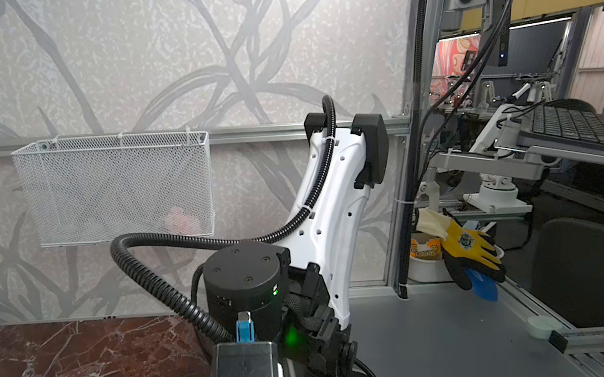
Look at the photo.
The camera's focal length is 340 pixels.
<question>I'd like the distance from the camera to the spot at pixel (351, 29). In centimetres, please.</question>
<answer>Looks like 71.3 cm.</answer>
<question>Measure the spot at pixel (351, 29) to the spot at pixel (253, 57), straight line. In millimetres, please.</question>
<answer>I get 195 mm.</answer>
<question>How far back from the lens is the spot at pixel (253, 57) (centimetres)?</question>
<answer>68.7 cm or so.</answer>
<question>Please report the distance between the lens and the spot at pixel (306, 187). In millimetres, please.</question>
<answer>Looks like 394 mm.</answer>
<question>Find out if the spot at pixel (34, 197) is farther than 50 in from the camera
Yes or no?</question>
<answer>no</answer>
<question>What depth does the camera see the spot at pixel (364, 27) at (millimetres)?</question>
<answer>The spot at pixel (364, 27) sits about 718 mm away.</answer>
